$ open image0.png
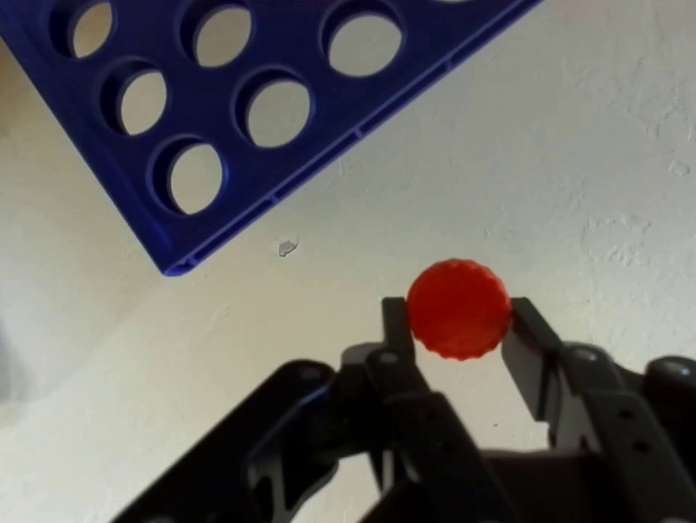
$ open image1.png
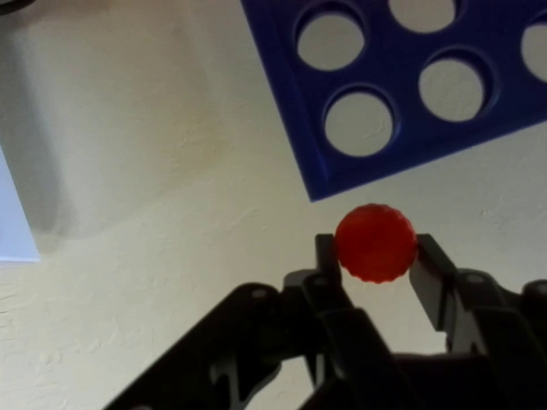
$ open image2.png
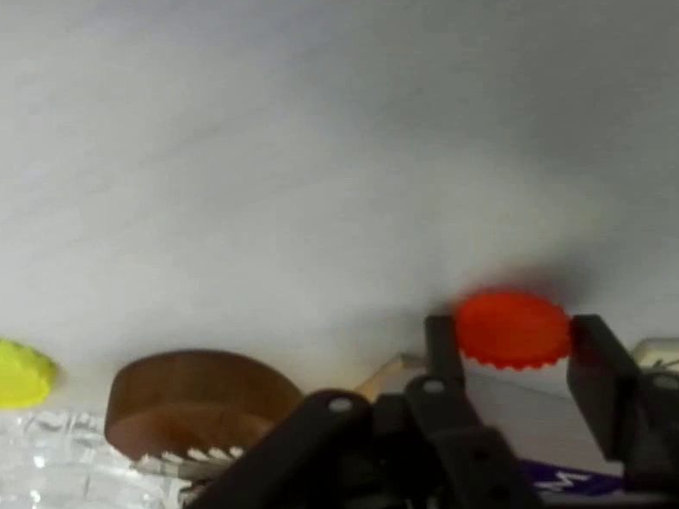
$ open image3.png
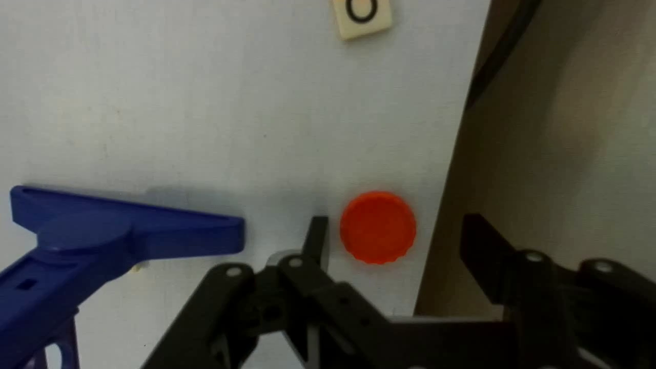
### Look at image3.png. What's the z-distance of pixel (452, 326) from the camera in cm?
9.4cm

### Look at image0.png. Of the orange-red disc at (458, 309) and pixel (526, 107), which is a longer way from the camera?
pixel (526, 107)

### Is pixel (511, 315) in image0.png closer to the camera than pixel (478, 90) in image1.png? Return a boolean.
true

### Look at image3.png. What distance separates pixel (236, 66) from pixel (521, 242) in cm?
17.4cm

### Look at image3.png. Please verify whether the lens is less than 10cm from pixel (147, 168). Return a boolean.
false

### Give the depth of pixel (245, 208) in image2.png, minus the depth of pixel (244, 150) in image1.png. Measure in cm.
-20.9cm

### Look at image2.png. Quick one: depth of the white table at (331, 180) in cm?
13.3cm

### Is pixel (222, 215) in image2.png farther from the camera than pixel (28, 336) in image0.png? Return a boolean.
false

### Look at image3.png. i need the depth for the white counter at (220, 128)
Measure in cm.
15.0cm

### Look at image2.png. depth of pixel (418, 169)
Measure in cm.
13.1cm

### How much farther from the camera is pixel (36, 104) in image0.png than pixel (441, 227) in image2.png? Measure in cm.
25.1cm

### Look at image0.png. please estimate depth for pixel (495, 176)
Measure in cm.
34.5cm

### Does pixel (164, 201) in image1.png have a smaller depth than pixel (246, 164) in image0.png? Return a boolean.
false

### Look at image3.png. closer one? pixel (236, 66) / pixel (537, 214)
pixel (236, 66)

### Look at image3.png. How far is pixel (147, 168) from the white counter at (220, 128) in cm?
3.7cm

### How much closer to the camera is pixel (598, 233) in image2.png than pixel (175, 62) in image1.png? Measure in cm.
20.9cm

